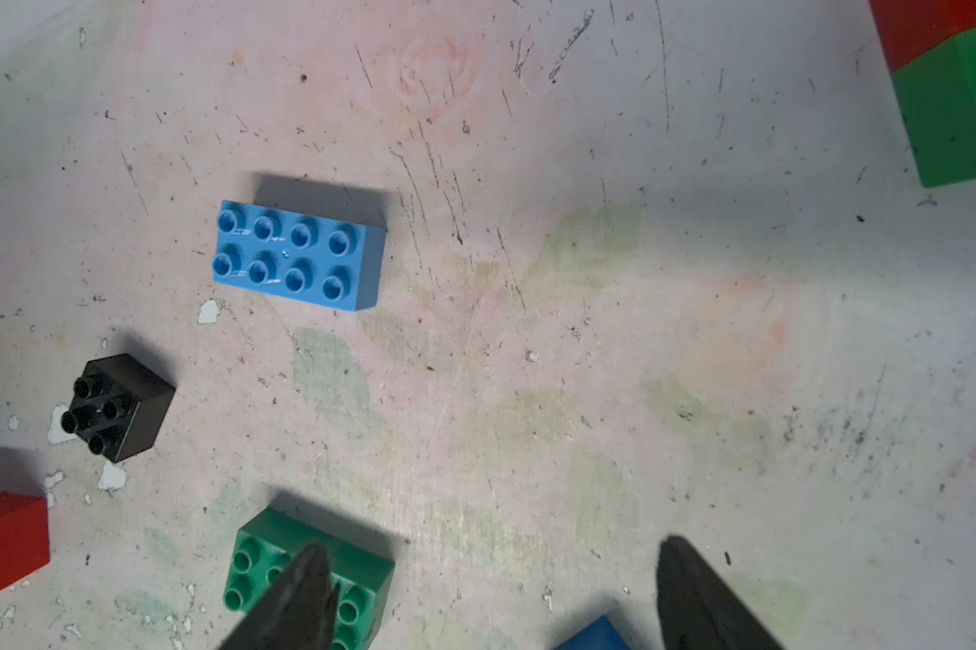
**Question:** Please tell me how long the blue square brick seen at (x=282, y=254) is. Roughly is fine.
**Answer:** around 3 in

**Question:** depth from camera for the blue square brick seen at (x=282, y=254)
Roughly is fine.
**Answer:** around 8 in

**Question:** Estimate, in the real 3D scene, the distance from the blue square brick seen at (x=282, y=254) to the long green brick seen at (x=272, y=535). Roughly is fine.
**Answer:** around 4 in

